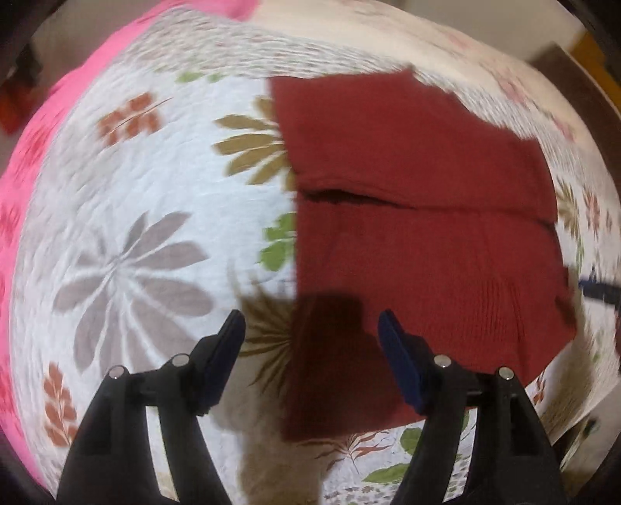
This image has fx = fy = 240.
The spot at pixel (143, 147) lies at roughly 18.9 cm from the camera.
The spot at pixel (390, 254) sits 19.9 cm from the camera.
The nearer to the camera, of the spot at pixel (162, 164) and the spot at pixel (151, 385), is the spot at pixel (151, 385).
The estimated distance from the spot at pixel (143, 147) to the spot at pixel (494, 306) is 42.1 cm.
